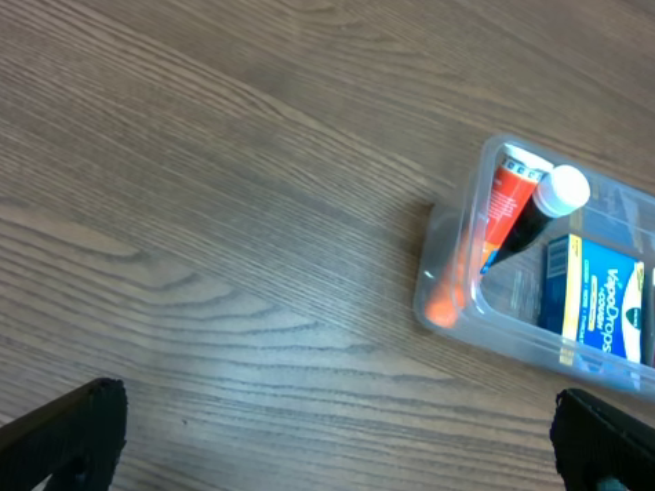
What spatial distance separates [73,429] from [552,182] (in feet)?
0.956

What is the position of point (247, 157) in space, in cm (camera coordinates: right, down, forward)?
(-6.2, -6.9, 35.3)

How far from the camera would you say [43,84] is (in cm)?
32.4

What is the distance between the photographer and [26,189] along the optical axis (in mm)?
302

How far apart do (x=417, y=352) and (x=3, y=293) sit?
28.4 cm

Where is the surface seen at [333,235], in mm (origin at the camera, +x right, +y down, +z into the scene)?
(5, -8, 355)

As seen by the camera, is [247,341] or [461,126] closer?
[247,341]

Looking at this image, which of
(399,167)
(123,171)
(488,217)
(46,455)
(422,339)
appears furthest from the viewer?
(399,167)

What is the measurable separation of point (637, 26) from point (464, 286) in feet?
1.682

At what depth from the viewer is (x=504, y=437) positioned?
34.7cm

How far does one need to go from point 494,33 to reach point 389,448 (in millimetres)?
426

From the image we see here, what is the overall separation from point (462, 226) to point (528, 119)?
0.228 metres

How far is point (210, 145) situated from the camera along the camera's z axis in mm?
347

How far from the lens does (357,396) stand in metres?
0.324

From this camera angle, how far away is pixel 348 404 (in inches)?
12.63

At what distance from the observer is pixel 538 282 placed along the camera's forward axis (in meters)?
0.394

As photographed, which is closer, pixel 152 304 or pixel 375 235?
pixel 152 304

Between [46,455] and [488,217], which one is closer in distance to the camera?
[46,455]

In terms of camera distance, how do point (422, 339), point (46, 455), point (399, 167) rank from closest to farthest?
1. point (46, 455)
2. point (422, 339)
3. point (399, 167)

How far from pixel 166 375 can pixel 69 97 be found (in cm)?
21.2

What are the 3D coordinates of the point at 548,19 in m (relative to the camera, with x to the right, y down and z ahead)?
(0.255, -0.260, 0.507)

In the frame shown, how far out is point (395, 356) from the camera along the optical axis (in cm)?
34.1

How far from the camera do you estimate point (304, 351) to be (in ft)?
1.059
